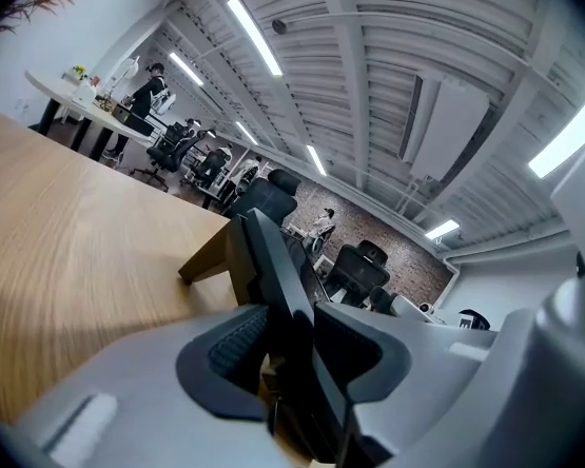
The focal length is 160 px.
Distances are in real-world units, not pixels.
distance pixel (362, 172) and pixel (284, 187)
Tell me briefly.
The distance of pixel (362, 172) from pixel (284, 187) is about 2.58 m.
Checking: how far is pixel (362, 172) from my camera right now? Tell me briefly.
The picture puts pixel (362, 172) at a depth of 3.10 m.
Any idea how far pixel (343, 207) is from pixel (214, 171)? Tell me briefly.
From pixel (343, 207) to pixel (214, 171) it is 3.26 m.
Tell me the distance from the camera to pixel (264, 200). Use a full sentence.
In this image, the depth of pixel (264, 200) is roughly 1.25 m.
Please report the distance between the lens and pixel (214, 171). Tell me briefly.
The z-distance from the camera to pixel (214, 171) is 3.03 m.
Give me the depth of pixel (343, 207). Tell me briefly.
Looking through the camera, pixel (343, 207) is about 4.12 m away.
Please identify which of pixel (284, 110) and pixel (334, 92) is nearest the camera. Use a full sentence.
In the depth comparison of pixel (284, 110) and pixel (334, 92), the closer one is pixel (334, 92).
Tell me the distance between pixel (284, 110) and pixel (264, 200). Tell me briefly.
The distance of pixel (284, 110) from pixel (264, 200) is about 2.81 m.
